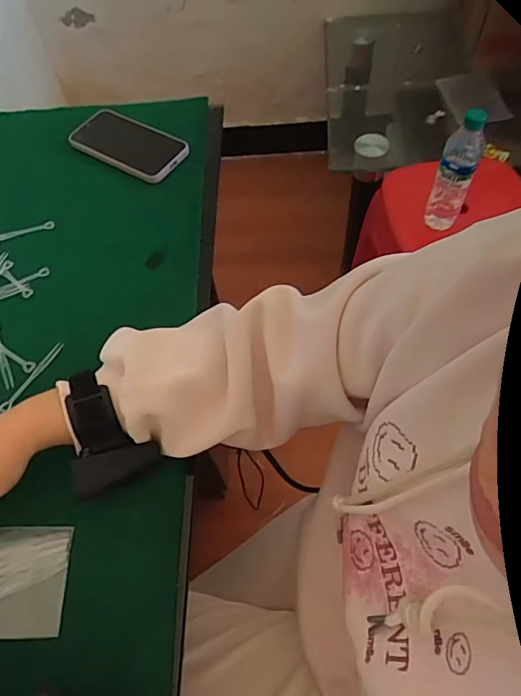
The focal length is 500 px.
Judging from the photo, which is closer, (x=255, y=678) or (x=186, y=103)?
(x=255, y=678)

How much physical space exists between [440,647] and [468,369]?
164mm

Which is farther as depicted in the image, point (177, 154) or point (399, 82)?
point (399, 82)

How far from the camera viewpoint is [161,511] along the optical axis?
0.510 metres

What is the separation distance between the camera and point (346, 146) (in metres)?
1.566

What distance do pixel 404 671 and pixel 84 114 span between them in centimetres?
73.2

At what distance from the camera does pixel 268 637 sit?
50.6 centimetres

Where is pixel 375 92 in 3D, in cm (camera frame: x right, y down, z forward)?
(30.5, -67.5, 131.8)

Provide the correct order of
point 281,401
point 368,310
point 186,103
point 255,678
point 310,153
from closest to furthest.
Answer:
1. point 368,310
2. point 281,401
3. point 255,678
4. point 186,103
5. point 310,153

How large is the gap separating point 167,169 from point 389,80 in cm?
95.5

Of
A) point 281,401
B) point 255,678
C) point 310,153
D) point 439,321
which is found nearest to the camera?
point 439,321

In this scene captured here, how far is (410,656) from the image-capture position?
12.05 inches

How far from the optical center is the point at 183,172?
63.9 centimetres

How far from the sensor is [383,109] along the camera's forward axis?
1436mm

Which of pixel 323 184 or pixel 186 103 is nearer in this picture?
pixel 186 103

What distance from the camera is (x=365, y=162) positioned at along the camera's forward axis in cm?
108.6

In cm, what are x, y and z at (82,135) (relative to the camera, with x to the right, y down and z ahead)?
(-23.6, -28.2, 66.1)

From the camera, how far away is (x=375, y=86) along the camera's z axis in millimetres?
1298

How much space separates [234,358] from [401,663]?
24.1 cm

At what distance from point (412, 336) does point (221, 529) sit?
85.1 cm

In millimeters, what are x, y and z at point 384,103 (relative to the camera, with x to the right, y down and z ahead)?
(347, -683, 1392)

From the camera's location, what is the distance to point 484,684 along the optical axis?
0.258m

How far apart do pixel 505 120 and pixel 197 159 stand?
790 millimetres
